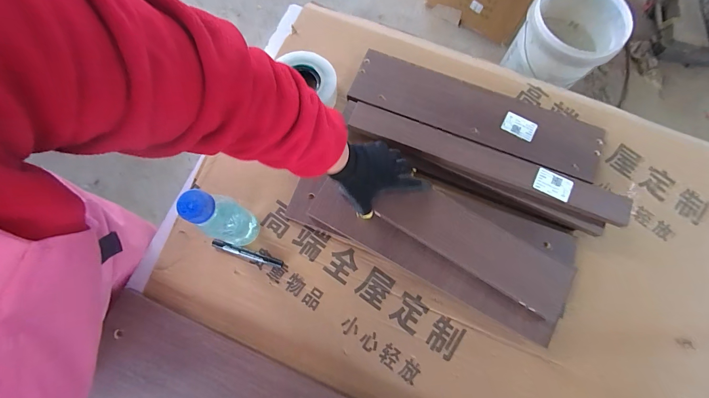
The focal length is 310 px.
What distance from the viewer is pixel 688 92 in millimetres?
1448

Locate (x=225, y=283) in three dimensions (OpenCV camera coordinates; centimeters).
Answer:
(-22.0, 14.4, 53.7)

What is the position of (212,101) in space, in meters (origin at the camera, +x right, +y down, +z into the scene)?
(-0.107, -0.073, 0.235)

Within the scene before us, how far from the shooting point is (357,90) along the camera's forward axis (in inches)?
24.56

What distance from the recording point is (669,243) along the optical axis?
565mm

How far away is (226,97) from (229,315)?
40.4cm

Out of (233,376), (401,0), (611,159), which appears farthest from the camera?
(401,0)

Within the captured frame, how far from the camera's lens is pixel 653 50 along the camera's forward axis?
1.404 m

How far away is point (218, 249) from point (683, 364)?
2.602 ft

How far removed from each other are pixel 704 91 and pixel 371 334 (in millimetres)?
1921

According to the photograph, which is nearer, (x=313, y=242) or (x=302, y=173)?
(x=302, y=173)

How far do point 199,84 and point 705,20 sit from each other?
6.869 feet

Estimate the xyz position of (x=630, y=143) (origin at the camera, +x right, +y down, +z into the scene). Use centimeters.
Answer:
(54.0, -10.8, 61.6)

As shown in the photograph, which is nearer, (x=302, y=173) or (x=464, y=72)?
(x=302, y=173)

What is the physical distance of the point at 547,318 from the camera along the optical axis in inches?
19.00

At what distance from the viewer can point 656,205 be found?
58.4 centimetres

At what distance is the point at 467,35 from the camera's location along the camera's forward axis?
56.82 inches

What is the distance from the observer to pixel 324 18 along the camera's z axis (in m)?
0.676

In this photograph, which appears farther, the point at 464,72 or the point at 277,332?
the point at 464,72

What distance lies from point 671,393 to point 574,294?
0.195 metres

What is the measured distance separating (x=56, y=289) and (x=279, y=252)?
14.46 inches

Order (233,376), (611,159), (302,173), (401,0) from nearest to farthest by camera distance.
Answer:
(302,173) < (233,376) < (611,159) < (401,0)

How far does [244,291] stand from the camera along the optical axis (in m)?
0.534
